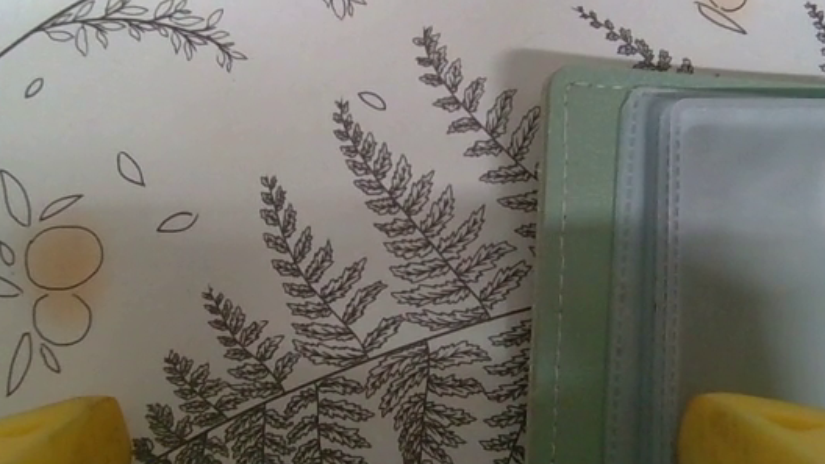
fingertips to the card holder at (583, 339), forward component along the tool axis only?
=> ~0.7 centimeters
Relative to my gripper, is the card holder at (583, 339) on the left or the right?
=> right
